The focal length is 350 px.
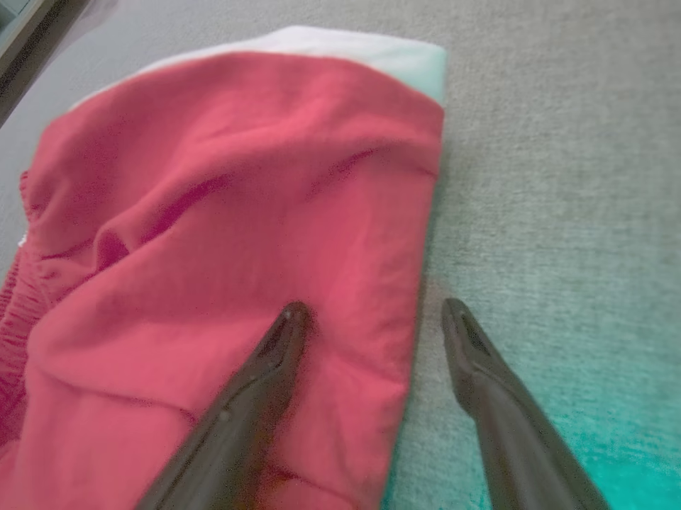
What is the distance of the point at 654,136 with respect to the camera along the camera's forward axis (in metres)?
0.09

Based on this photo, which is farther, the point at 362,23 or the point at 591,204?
the point at 362,23

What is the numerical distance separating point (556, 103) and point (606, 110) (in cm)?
1.4

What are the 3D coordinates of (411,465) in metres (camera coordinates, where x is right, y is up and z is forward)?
(0.018, -0.055, 0.085)

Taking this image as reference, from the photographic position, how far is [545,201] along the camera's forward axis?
96mm

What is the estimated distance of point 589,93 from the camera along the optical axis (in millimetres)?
102

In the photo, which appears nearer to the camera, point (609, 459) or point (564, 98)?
point (609, 459)

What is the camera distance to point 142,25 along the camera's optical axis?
304 mm

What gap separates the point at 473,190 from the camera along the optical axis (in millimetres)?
107

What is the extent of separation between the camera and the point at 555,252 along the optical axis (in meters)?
0.09

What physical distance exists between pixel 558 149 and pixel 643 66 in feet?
0.12

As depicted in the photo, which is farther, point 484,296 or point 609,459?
point 484,296

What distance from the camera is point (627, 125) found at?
0.09m

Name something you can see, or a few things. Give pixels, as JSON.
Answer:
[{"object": "garment", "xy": [211, 233]}]

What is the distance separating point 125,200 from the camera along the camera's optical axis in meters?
0.11

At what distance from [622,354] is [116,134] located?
0.14 m

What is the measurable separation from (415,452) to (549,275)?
58 mm

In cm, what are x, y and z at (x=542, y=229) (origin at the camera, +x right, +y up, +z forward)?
(5.6, 0.7, 9.3)
